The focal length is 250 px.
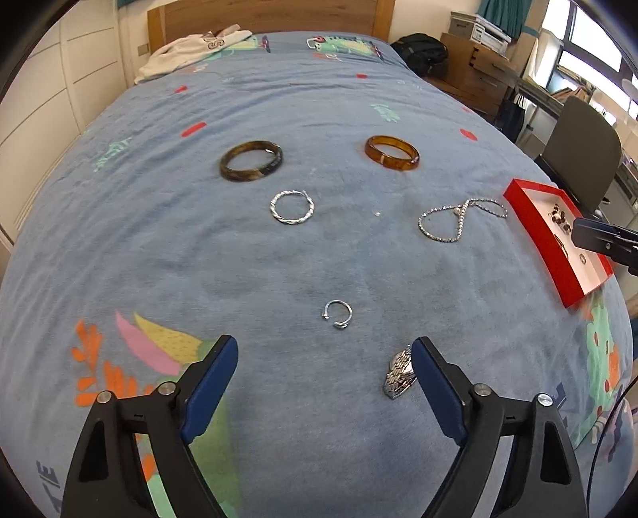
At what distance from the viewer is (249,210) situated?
0.221 meters

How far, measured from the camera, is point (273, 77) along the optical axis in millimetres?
489

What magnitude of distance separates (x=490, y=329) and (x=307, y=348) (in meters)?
0.160

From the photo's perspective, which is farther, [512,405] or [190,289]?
[190,289]

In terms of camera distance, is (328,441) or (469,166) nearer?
(328,441)

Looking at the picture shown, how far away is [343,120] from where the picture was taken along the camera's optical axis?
343 millimetres

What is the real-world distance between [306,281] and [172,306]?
0.364 ft

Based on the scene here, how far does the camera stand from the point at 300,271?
0.194 meters

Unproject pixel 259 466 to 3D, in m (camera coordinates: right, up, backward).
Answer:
(-0.042, -0.127, -0.118)

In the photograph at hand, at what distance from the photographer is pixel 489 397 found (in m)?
0.062

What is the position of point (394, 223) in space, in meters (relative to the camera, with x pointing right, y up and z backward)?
(0.068, 0.047, -0.227)

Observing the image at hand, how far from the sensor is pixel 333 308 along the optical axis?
0.183 m

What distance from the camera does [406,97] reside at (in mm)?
495

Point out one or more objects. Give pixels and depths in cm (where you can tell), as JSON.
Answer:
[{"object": "amber bangle", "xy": [392, 152]}, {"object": "twisted silver ring", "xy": [292, 207]}, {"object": "small silver ring", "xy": [337, 314]}, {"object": "silver pendant", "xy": [398, 377], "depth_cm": 16.0}, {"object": "dark bangle", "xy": [251, 161]}, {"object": "chair", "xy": [582, 152]}]

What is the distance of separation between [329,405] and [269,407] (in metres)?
0.040

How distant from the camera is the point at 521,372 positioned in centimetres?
15.8

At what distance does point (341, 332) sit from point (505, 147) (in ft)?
2.068

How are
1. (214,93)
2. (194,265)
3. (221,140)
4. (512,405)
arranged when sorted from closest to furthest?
(512,405), (194,265), (221,140), (214,93)
